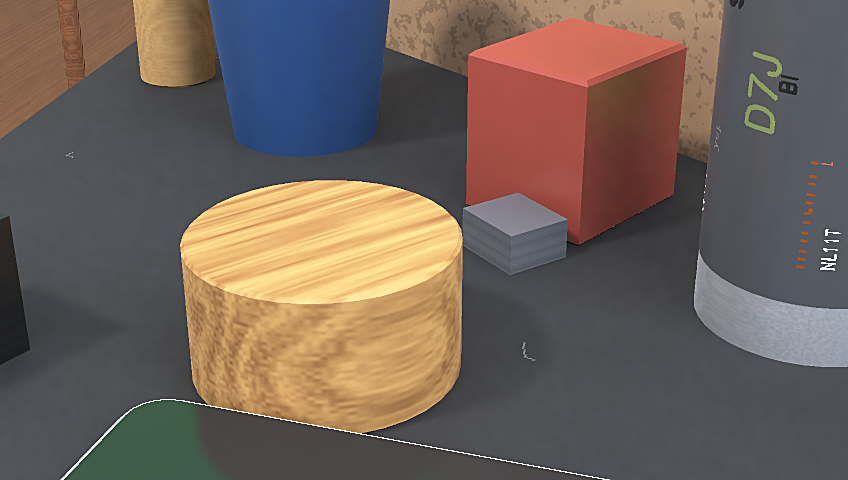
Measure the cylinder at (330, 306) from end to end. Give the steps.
True span ≈ 5.8 cm
Edge pixels: (186, 304), (461, 308)
Apparent span = √((461 − 186)² + (308 − 304)²) = 275 px
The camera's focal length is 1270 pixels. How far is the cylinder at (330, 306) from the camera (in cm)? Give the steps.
Depth = focal length × true span / apparent span = 1270 × 5.8 / 275 = 26.8 cm
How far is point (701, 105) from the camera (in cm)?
39.3
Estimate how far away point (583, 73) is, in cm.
32.9
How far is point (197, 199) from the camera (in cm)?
37.3
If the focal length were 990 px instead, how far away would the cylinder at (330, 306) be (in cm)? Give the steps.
Depth = focal length × true span / apparent span = 990 × 5.8 / 275 = 20.9 cm
